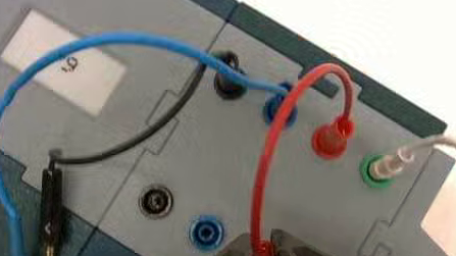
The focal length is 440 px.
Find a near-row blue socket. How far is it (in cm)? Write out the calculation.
Location: (206, 227)
Opposite edges: (206, 215), (206, 250)
Size in pixels = 250 − 215 = 35 px
Physical size ≈ 1.4 cm
Depth = focal length × physical size ÷ size in pixels = 440 × 1.4 ÷ 35 = 17.6 cm
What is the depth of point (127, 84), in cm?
17.8
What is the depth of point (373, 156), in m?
0.175
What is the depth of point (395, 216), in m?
0.174
